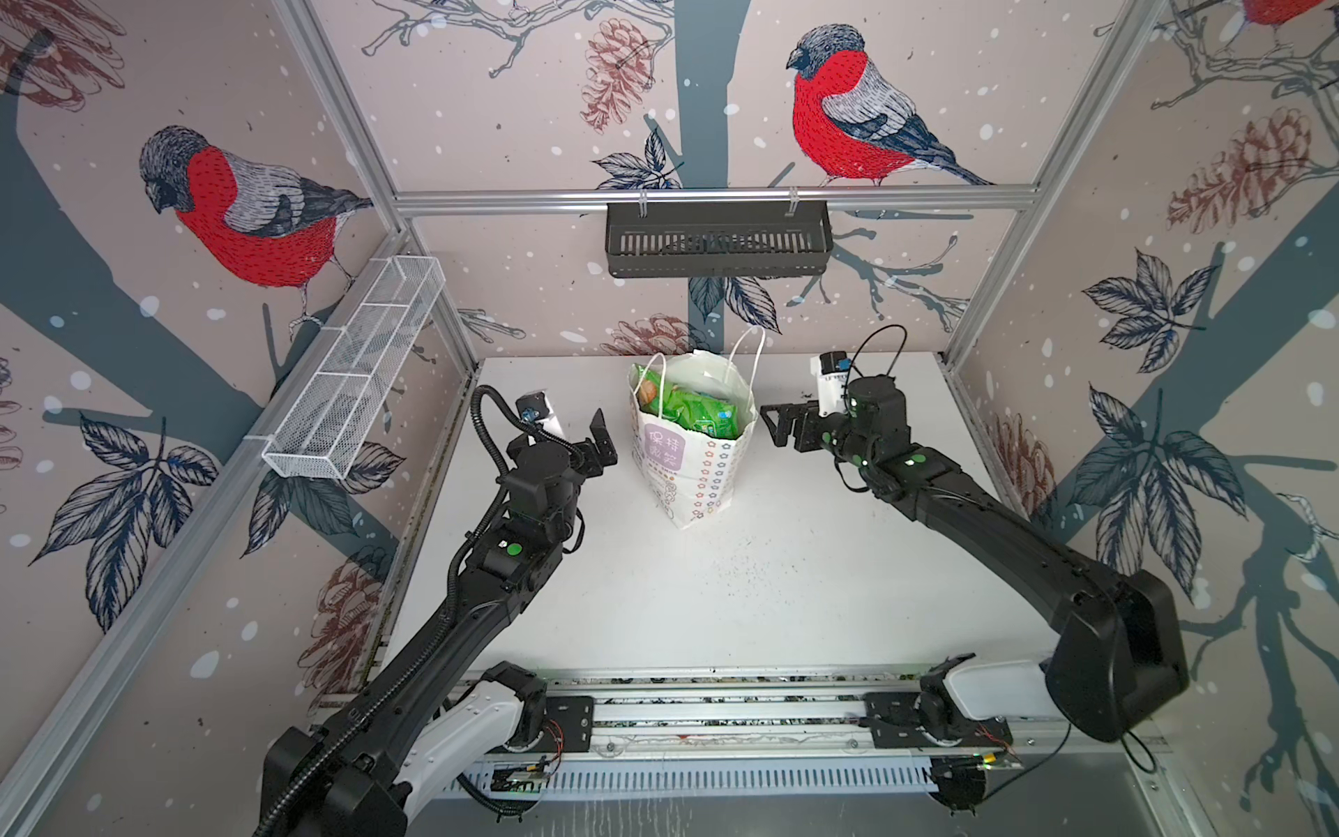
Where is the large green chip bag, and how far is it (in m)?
(655, 395), 0.845 m
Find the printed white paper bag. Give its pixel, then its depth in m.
(691, 434), 0.778 m
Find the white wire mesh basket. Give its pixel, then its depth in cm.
(323, 432), 70.9 cm
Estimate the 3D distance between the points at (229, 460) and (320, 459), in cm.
9.9
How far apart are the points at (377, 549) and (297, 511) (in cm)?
20.6
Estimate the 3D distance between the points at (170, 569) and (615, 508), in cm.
60.2
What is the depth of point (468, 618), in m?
0.490
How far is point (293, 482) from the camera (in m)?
0.735
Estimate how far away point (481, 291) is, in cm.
112.2
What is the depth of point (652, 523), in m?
0.956
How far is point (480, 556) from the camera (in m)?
0.539
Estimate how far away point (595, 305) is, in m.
1.150
